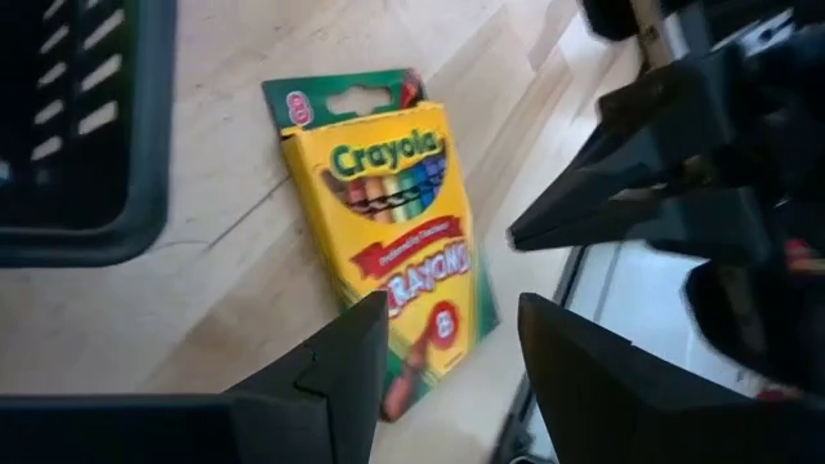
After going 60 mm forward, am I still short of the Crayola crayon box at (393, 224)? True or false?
False.
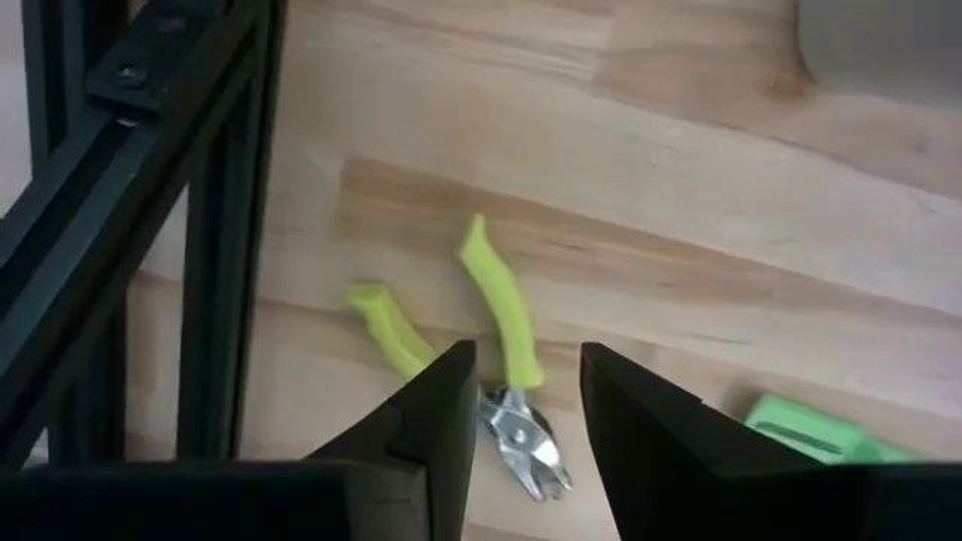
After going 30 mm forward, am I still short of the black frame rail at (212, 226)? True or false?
True.
